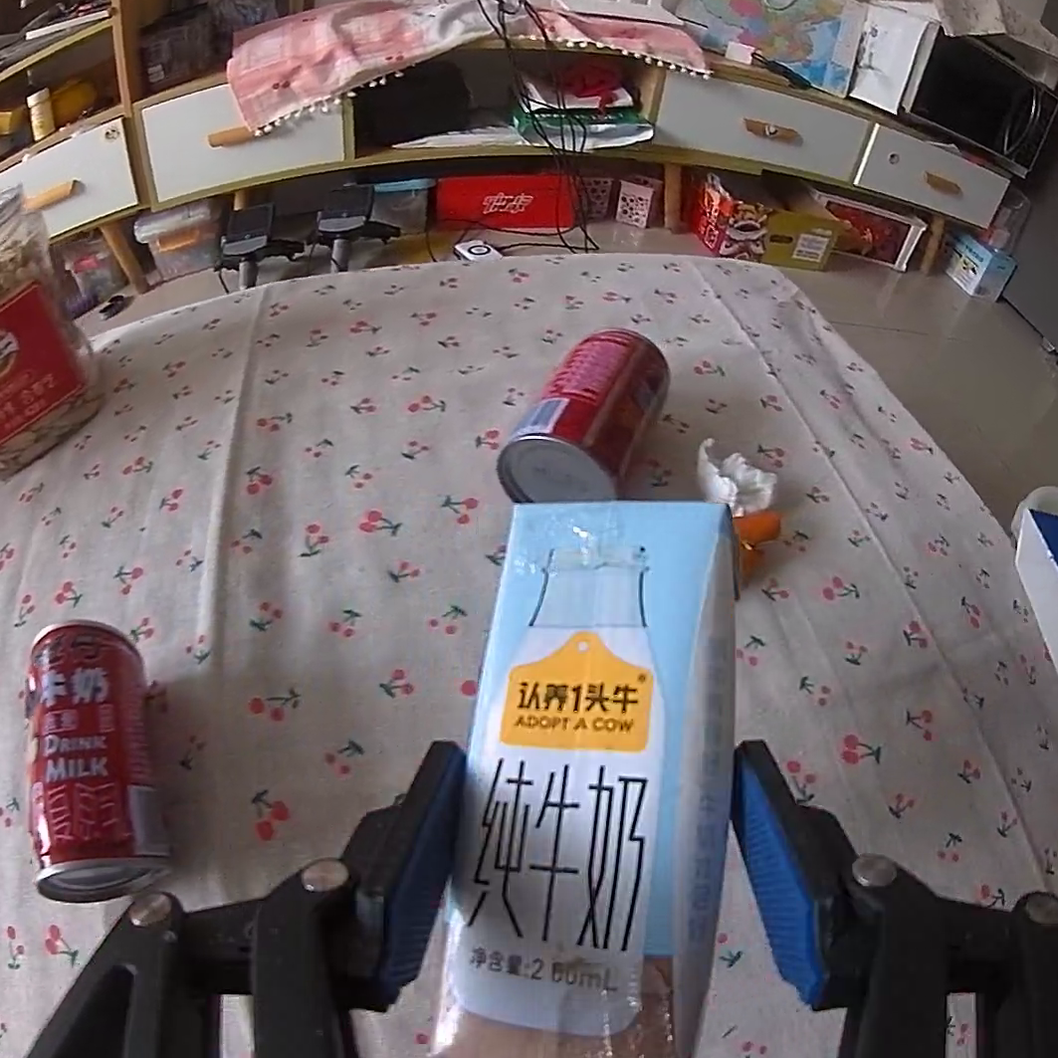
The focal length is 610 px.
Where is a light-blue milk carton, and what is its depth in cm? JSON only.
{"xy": [592, 754], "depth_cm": 10.3}
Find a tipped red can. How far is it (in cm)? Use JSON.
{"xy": [592, 416], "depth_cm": 22.5}
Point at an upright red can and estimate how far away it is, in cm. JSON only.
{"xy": [90, 754], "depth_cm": 12.9}
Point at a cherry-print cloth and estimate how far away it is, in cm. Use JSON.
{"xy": [323, 496], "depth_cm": 25.0}
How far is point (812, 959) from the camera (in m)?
0.07
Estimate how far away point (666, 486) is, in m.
0.28
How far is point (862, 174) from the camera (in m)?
1.00
